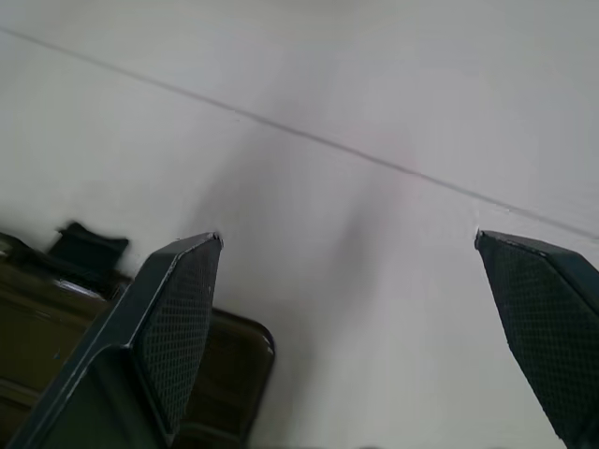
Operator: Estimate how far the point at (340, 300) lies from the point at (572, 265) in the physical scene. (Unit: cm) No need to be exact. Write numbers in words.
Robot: eleven centimetres
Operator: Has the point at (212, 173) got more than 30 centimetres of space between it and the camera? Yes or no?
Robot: no
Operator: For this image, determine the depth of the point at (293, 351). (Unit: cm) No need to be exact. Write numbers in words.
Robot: sixteen centimetres
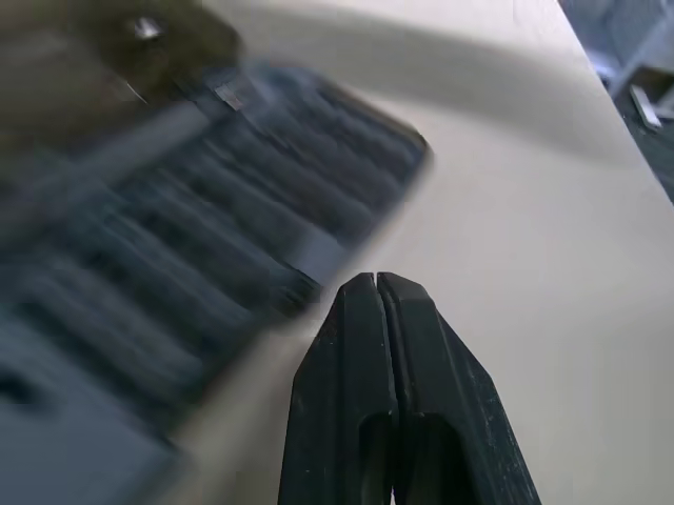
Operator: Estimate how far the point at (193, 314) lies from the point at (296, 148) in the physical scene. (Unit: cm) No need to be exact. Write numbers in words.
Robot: six centimetres
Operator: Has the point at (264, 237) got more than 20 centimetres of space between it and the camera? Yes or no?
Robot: no
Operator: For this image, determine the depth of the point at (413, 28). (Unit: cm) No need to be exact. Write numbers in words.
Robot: twenty-two centimetres
